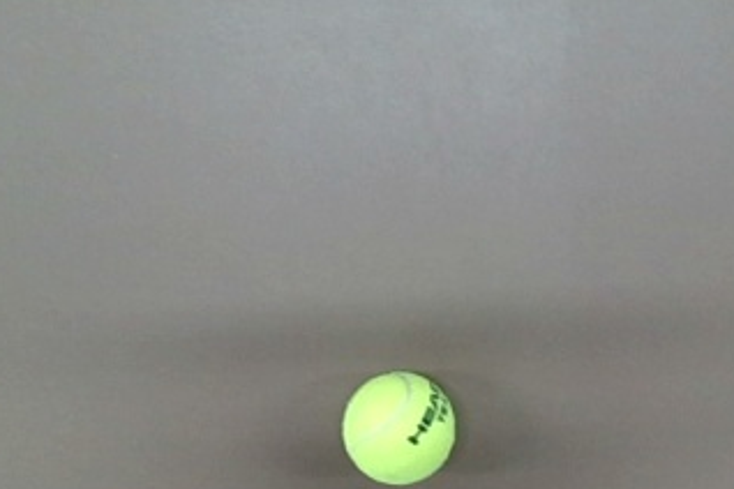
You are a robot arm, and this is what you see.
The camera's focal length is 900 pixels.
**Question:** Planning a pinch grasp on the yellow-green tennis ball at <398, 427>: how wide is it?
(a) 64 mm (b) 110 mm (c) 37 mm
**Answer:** (a) 64 mm

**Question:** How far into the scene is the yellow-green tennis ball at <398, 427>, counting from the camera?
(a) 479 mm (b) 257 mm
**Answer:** (a) 479 mm

